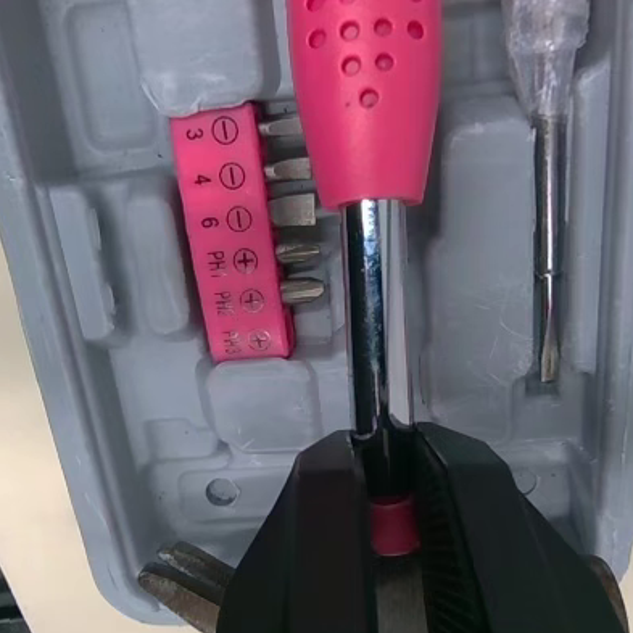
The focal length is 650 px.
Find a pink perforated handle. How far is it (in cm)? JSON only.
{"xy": [363, 55], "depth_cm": 8.2}
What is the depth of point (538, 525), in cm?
7.0
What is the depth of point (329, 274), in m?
0.126
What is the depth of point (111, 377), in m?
0.137
